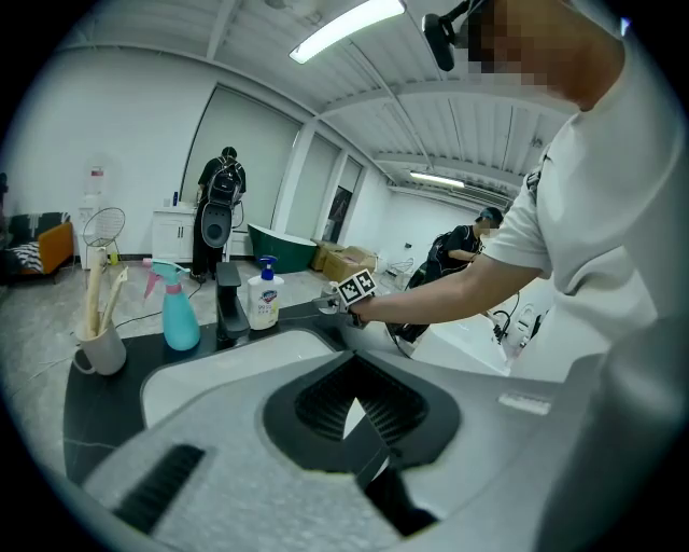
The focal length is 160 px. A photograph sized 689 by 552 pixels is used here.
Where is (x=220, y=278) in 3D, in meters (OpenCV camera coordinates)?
(-0.230, 0.009, 0.248)

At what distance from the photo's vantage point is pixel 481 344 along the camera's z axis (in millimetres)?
1162

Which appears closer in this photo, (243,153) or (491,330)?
(491,330)

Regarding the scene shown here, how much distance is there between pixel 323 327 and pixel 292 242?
2174mm

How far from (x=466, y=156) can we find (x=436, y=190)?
169.0 centimetres

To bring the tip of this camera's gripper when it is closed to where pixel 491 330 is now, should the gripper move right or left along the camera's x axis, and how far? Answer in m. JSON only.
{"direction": "right", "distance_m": 1.704}

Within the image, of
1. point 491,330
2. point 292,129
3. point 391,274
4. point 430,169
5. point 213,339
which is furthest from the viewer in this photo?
point 391,274

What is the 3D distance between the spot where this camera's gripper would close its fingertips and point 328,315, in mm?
502

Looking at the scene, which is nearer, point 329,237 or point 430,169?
point 430,169

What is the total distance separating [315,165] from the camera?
292.0cm

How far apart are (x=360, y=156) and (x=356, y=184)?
0.718m

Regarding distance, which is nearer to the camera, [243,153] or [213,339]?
[213,339]

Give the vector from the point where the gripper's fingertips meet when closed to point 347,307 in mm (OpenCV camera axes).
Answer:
(-11, 42, 335)

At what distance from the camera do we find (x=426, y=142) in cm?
227.4

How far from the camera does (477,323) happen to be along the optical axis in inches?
62.88

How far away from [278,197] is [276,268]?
52.56 inches

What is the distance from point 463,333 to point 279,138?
3765mm

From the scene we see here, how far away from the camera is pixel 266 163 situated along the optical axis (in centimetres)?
226.9

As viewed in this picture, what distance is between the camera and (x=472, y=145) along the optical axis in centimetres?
174.7

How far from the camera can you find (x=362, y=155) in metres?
3.426

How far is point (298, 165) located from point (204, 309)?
8.799 feet

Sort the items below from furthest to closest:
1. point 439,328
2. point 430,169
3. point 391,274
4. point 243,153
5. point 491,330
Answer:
point 391,274 → point 430,169 → point 243,153 → point 491,330 → point 439,328

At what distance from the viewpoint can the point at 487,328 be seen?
153.9 cm

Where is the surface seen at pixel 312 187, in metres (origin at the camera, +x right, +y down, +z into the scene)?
(-0.733, -1.791, 3.093)

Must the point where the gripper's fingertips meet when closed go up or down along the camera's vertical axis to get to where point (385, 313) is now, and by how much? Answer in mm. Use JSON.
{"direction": "down", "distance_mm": 50}

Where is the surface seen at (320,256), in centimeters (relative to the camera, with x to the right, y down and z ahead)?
(-52.1, -32.7, 299.2)

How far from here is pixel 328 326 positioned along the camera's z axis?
53.5cm
